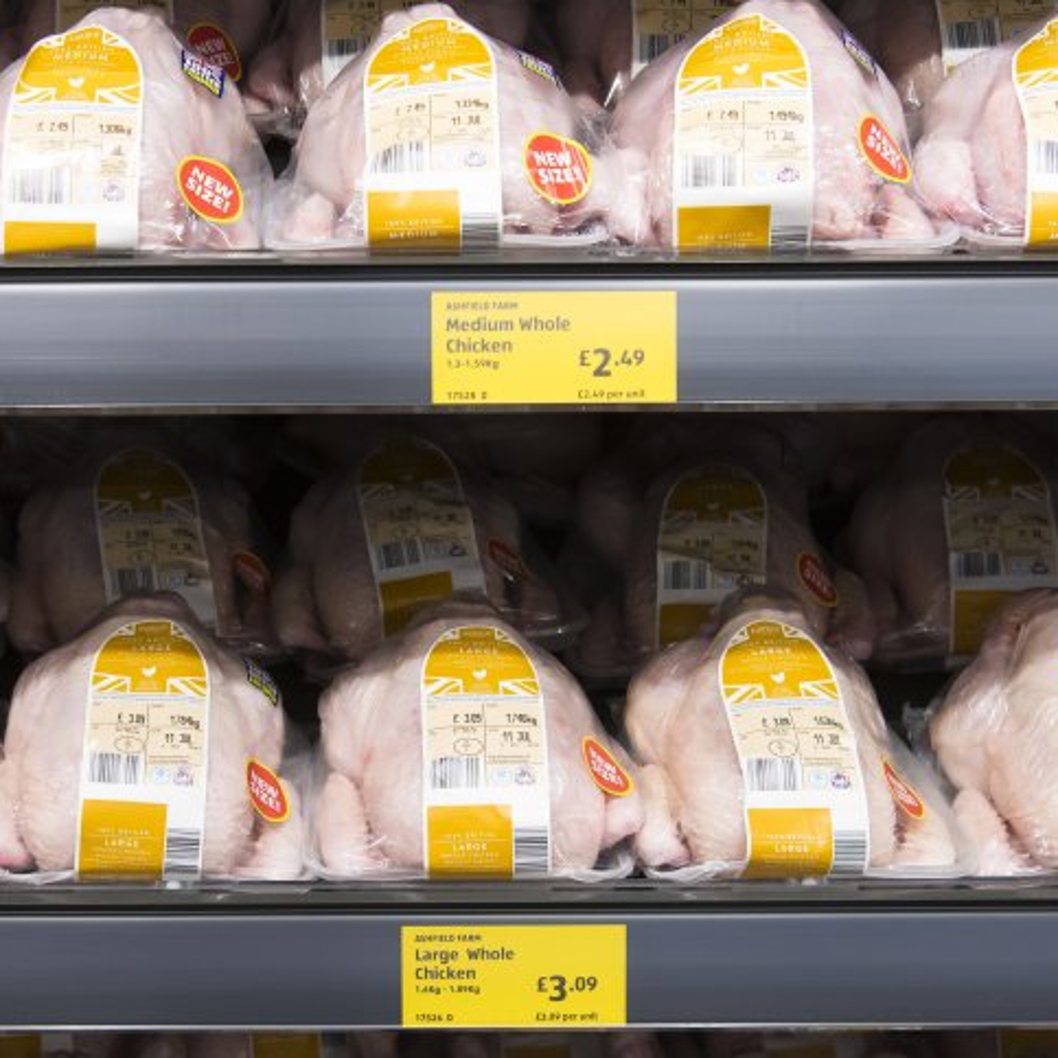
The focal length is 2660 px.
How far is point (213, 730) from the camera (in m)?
1.268
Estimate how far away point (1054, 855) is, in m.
1.248
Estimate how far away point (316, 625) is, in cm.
141.7
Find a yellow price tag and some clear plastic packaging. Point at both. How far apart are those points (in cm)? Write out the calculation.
Yellow price tag: pixel (555, 347), depth ≈ 114.4 cm
Clear plastic packaging: pixel (447, 152), depth ≈ 120.1 cm
Difference in the image plane ≈ 10.4 cm
Depth difference = 120.1 − 114.4 = 5.7 cm
Total distance = √(difference in the image plane² + depth difference²) = √(10.4² + 5.7²) = 11.9 cm
